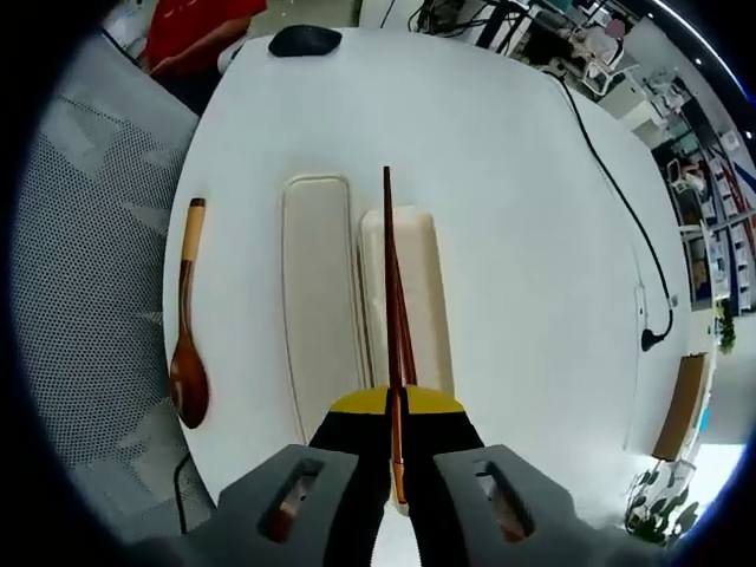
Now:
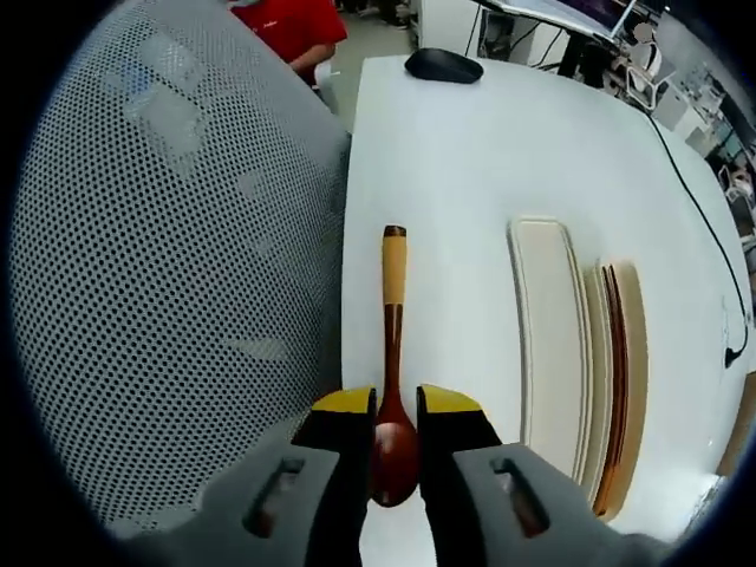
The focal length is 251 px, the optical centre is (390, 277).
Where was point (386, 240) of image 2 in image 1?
[191, 209]
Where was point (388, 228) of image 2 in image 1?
[193, 200]
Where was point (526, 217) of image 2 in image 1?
[305, 176]
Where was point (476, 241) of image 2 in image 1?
[253, 204]
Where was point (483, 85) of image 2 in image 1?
[338, 54]
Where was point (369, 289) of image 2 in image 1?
[177, 249]
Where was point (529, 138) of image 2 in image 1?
[354, 100]
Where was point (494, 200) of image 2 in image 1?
[281, 165]
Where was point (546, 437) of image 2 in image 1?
[312, 391]
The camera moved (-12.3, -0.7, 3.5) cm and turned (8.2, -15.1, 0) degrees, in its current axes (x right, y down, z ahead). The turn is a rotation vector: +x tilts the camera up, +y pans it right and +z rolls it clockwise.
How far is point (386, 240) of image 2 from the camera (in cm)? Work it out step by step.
Match in image 1: (191, 209)
Lens distortion: too large to triangulate
Depth: about 16.9 cm
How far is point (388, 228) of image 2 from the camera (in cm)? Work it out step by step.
Match in image 1: (193, 200)
Lens distortion: too large to triangulate
Depth: about 17.2 cm
